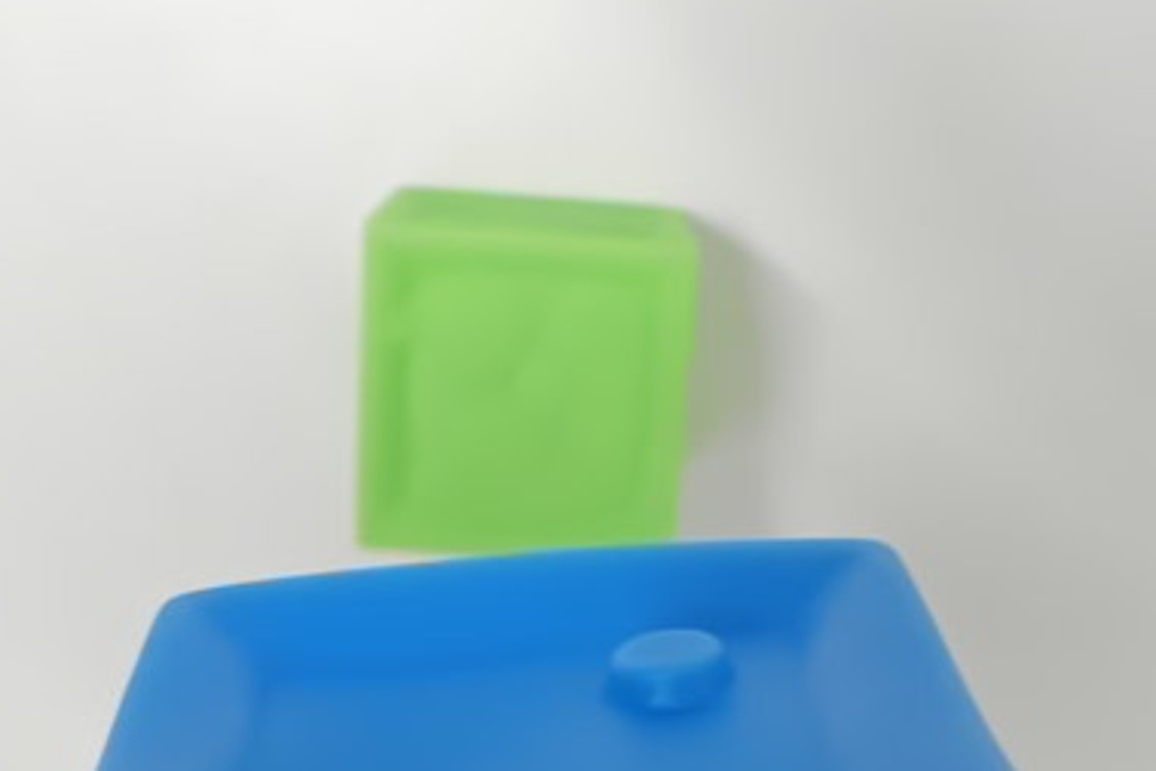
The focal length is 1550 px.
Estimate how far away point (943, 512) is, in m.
0.309
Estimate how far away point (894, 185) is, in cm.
29.1
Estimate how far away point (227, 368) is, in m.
0.301
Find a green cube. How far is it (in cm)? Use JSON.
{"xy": [530, 325], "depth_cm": 25.1}
